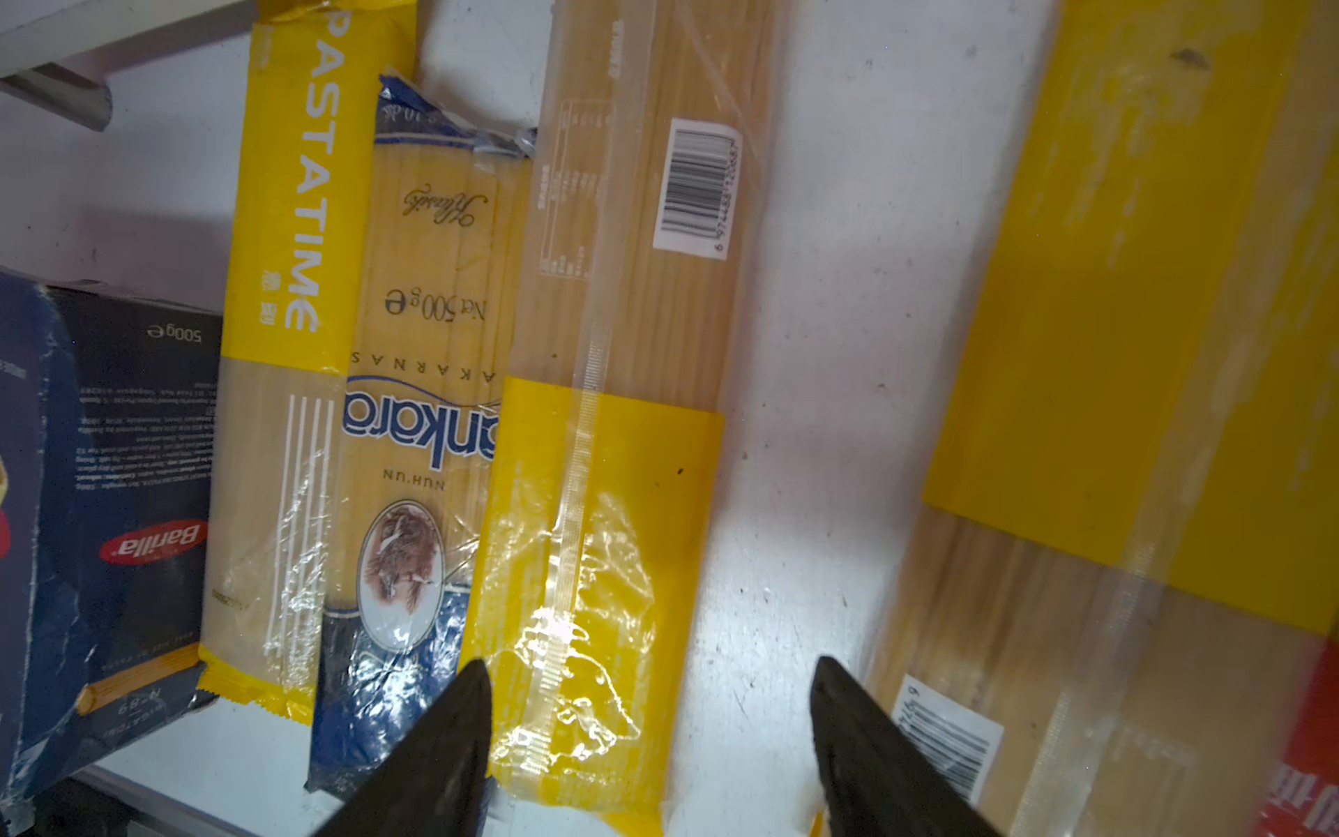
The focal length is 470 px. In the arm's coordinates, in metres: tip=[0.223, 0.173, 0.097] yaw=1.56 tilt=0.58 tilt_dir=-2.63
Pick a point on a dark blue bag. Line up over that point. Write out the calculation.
Dark blue bag: pixel (101, 559)
Going straight down, the gripper lands at: (703, 575)
Error right in the image: about -0.244 m
Error up in the image: about -0.001 m
Image right, in the arm's axes = (cos(yaw), sin(yaw)) = (cos(1.56), sin(1.56)) = (0.011, 1.000)
Image up, in the arm's axes = (-sin(yaw), cos(yaw)) = (-1.000, 0.011)
Move = error right * image right + error up * image up = -0.244 * (0.011, 1.000) + (-0.001) * (-1.000, 0.011) = (-0.002, -0.244) m
Goal = tip + move = (0.223, 0.173) + (-0.002, -0.244) = (0.221, -0.071) m
Distance to move = sqrt((-0.002)^2 + (-0.244)^2) = 0.244 m
Already lined up (within 0.02 m)? 0.244 >= 0.02, so no
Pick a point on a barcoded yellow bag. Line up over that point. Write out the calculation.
Barcoded yellow bag: pixel (616, 434)
Going straight down, the gripper lands at: (703, 575)
Error right in the image: about -0.026 m
Error up in the image: about 0.047 m
Image right, in the arm's axes = (cos(yaw), sin(yaw)) = (cos(1.56), sin(1.56)) = (0.011, 1.000)
Image up, in the arm's axes = (-sin(yaw), cos(yaw)) = (-1.000, 0.011)
Move = error right * image right + error up * image up = -0.026 * (0.011, 1.000) + 0.047 * (-1.000, 0.011) = (-0.047, -0.025) m
Goal = tip + move = (0.223, 0.173) + (-0.047, -0.025) = (0.176, 0.148) m
Distance to move = sqrt((-0.047)^2 + (-0.025)^2) = 0.053 m
Already lined up (within 0.02 m)? 0.053 >= 0.02, so no
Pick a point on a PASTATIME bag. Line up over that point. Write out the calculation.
PASTATIME bag: pixel (290, 254)
Going straight down, the gripper lands at: (703, 575)
Error right in the image: about -0.173 m
Error up in the image: about 0.119 m
Image right, in the arm's axes = (cos(yaw), sin(yaw)) = (cos(1.56), sin(1.56)) = (0.011, 1.000)
Image up, in the arm's axes = (-sin(yaw), cos(yaw)) = (-1.000, 0.011)
Move = error right * image right + error up * image up = -0.173 * (0.011, 1.000) + 0.119 * (-1.000, 0.011) = (-0.121, -0.172) m
Goal = tip + move = (0.223, 0.173) + (-0.121, -0.172) = (0.102, 0.001) m
Distance to move = sqrt((-0.121)^2 + (-0.172)^2) = 0.210 m
Already lined up (within 0.02 m)? 0.210 >= 0.02, so no
